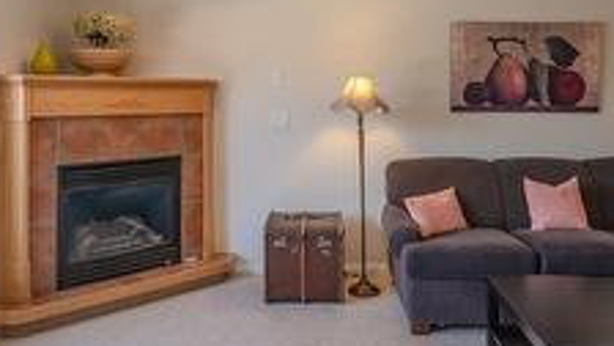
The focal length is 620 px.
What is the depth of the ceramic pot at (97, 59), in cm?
386.3
